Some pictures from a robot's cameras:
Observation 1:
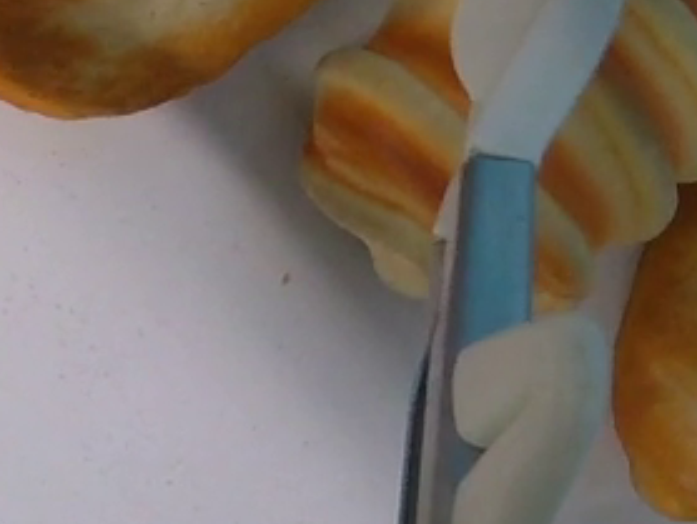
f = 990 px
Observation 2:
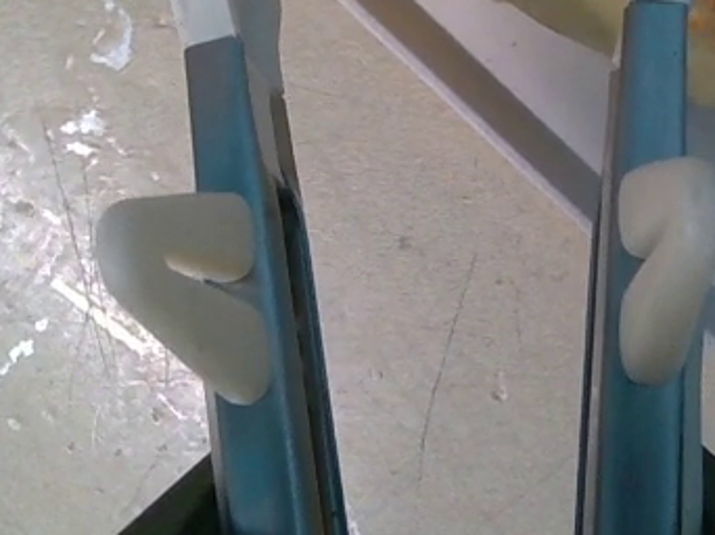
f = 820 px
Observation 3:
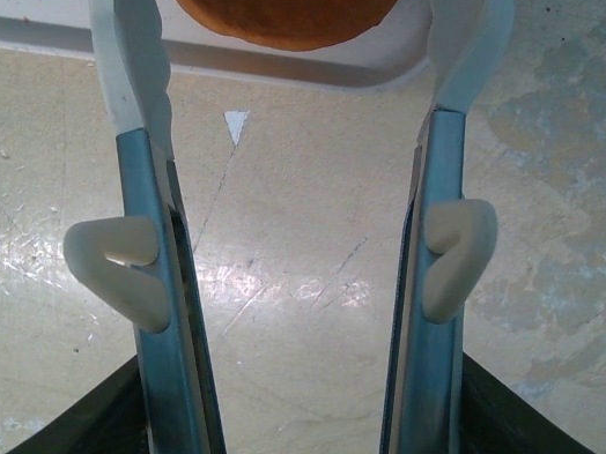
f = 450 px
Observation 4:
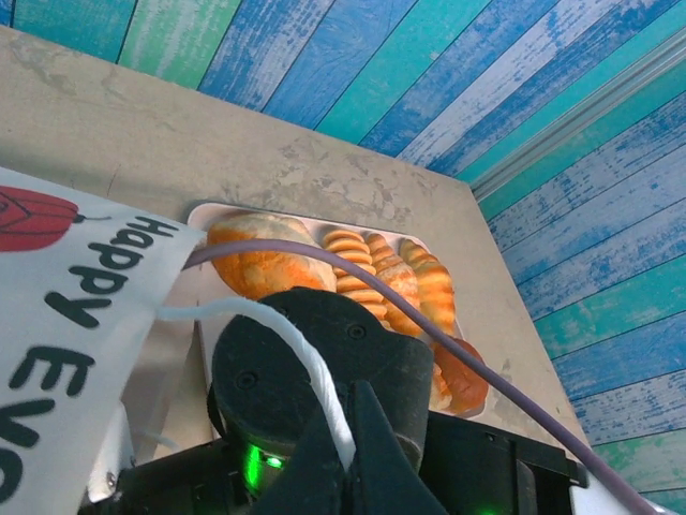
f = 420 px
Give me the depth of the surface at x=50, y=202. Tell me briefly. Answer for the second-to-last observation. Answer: Estimated at 0.190 m.
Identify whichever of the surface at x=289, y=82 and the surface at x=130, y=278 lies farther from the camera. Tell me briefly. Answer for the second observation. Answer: The surface at x=289, y=82 lies farther out.
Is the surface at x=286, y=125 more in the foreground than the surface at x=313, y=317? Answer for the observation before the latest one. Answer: yep
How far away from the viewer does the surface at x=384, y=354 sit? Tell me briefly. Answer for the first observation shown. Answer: That's 0.210 m.
